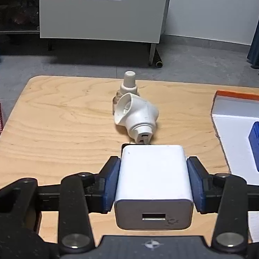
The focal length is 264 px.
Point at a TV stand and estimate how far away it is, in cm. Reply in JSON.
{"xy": [98, 22], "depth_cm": 118.1}
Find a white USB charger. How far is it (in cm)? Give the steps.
Pixel: (153, 181)
Opposite edges: (117, 187), (190, 187)
Span in pixels = 190 - 117 = 73 px
Physical span ≈ 3.4 cm
Distance from the camera = focal length · physical span / span in pixels = 264 · 3.4 / 73 = 12.3 cm
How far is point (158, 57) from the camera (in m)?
1.532
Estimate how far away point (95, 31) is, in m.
1.207
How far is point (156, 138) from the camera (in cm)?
40.1
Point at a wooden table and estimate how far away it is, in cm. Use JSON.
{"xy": [56, 130], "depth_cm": 38.2}
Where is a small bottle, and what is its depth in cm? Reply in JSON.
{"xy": [128, 81], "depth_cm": 40.2}
